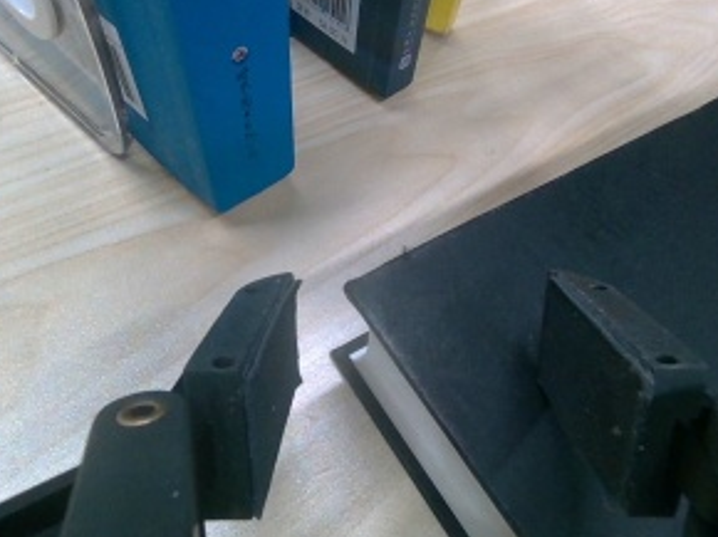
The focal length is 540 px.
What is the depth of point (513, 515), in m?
0.095
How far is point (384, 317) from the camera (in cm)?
11.1
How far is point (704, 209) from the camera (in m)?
0.142
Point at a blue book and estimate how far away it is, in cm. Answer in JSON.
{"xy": [196, 35], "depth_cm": 11.0}
